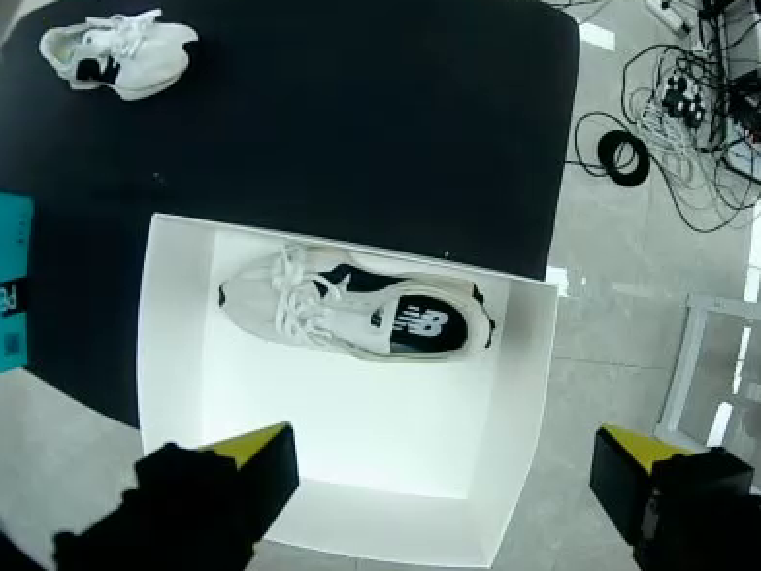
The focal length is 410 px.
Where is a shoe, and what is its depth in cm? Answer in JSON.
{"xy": [303, 296], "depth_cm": 38.3}
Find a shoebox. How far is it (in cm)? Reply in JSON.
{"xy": [416, 453], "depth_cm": 48.2}
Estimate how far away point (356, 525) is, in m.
0.40
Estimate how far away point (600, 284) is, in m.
1.29
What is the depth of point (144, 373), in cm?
31.7
